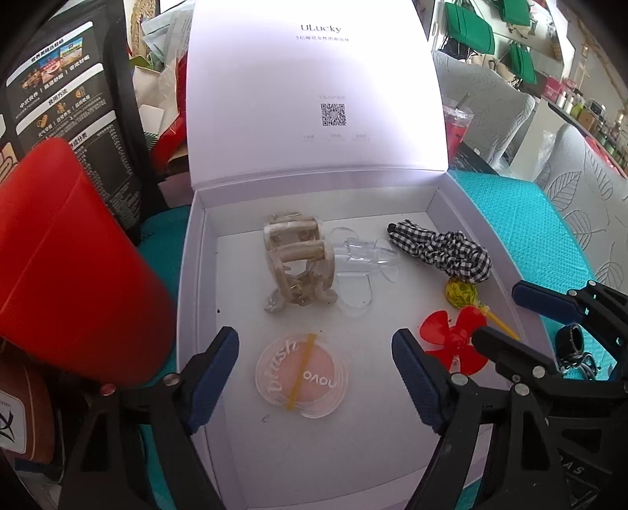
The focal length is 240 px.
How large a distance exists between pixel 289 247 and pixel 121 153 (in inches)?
6.79

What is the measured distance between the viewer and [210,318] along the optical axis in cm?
14.6

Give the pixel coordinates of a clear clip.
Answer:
[361, 267]

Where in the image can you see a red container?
[71, 255]

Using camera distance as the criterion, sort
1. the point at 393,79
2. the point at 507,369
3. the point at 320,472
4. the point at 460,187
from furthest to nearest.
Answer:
1. the point at 460,187
2. the point at 393,79
3. the point at 320,472
4. the point at 507,369

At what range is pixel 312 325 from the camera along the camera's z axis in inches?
6.32

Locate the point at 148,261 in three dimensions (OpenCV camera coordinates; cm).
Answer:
(-15.4, -0.4, 18.9)

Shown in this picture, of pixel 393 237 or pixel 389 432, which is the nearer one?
pixel 389 432

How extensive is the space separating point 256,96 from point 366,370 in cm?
20.7

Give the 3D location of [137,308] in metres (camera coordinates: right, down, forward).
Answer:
(-0.099, 0.024, 0.109)

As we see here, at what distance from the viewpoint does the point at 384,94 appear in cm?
15.4

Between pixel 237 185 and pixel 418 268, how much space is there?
159 mm

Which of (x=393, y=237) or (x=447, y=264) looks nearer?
(x=447, y=264)

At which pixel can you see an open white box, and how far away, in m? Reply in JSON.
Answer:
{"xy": [195, 274], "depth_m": 0.134}

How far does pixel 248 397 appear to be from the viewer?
13.2 cm

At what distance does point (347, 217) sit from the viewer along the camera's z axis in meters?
0.214

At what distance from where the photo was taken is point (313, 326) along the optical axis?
0.527 ft

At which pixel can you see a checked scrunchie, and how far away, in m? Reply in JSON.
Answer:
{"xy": [444, 250], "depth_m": 0.163}

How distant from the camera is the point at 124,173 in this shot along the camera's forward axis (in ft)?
0.495

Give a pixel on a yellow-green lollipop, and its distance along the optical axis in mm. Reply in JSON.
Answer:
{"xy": [461, 291], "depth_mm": 156}

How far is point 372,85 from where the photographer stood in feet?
0.494

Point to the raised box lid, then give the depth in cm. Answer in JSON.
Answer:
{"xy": [314, 98], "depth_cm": 14.9}

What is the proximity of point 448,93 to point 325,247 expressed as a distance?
829 millimetres
